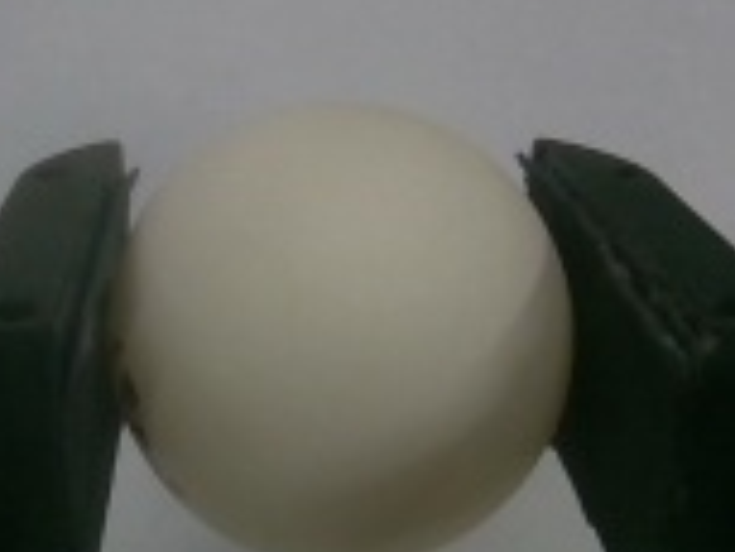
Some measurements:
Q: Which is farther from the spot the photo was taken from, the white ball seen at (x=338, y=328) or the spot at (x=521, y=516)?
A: spot at (x=521, y=516)
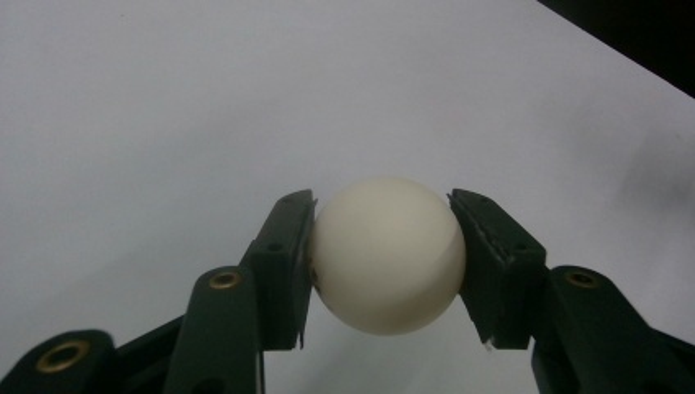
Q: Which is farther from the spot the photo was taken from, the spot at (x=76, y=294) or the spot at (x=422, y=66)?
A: spot at (x=422, y=66)
